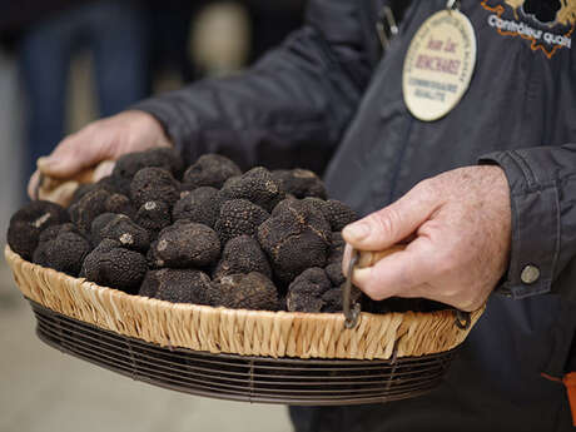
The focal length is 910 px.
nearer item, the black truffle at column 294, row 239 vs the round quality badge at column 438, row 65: The black truffle
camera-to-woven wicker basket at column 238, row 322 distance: 70 centimeters
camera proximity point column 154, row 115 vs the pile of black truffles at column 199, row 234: The pile of black truffles at column 199, row 234
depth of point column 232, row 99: 111 centimeters
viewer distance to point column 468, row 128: 89 centimeters
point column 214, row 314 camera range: 70 centimeters
